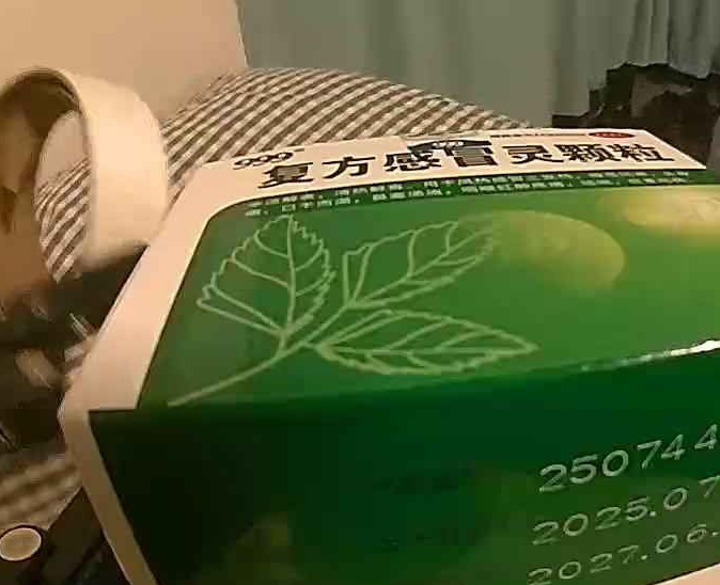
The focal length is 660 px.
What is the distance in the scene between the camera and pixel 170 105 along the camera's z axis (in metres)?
0.787

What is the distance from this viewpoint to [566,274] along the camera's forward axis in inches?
2.88

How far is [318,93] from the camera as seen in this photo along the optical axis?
70.2 centimetres

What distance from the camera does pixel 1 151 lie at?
0.635 feet

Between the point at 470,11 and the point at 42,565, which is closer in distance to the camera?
the point at 42,565

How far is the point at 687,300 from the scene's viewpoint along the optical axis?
0.065 meters

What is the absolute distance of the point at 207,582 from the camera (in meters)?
0.069

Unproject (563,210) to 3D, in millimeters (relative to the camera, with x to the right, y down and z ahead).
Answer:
(28, -11, 88)

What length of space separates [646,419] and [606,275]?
1.9 centimetres

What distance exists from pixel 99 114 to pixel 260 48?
31.59 inches

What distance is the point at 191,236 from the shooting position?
92mm

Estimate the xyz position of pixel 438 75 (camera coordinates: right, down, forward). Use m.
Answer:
(0.151, -0.437, 1.270)

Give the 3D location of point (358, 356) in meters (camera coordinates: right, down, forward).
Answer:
(0.000, 0.006, 0.064)

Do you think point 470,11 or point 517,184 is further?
point 470,11

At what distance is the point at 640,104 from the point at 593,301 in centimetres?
208.0

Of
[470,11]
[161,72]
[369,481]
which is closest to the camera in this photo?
[369,481]

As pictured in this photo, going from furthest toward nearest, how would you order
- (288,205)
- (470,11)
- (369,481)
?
(470,11)
(288,205)
(369,481)

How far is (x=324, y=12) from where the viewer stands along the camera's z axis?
3.304 feet

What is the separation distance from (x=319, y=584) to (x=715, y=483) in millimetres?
47

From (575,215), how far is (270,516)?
2.21 inches

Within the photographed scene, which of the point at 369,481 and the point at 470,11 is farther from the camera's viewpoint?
the point at 470,11

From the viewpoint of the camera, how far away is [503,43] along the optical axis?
4.476 feet
